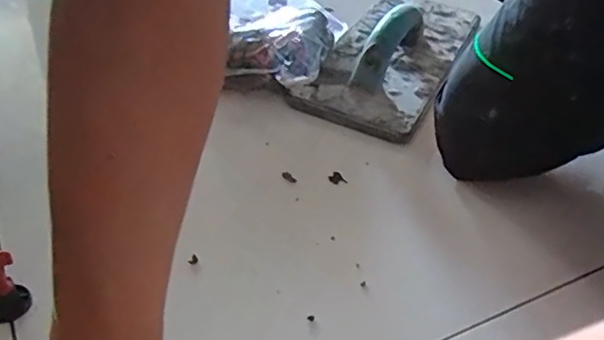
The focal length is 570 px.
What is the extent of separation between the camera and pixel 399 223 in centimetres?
50.8

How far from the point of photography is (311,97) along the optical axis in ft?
2.008

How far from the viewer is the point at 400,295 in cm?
44.2

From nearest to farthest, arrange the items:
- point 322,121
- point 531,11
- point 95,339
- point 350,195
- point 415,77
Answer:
1. point 95,339
2. point 531,11
3. point 350,195
4. point 322,121
5. point 415,77

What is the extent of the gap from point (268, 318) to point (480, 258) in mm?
198

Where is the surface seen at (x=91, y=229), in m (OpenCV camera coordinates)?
(-0.093, 0.026, 0.250)

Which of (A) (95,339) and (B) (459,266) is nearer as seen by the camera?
(A) (95,339)

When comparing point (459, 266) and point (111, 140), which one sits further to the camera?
point (459, 266)

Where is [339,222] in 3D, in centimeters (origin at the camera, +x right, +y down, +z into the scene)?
(3.3, 4.5, 49.4)

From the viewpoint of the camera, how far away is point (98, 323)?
24.4 centimetres

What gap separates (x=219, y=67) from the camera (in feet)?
0.926

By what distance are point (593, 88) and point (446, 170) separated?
0.159 m

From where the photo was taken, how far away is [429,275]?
46.5 cm

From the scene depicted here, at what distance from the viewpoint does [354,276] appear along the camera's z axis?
449 mm

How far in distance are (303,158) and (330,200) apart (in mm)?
58

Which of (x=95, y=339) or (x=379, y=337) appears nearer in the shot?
(x=95, y=339)

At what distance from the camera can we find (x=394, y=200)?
53.2cm

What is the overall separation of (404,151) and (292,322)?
0.248 m

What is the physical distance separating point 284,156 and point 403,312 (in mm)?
196

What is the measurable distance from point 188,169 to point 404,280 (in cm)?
24.3

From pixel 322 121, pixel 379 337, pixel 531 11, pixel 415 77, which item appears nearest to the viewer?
pixel 379 337

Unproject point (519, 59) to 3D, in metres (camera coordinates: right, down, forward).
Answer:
(0.176, -0.090, 0.464)

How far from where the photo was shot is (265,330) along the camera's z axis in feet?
1.329
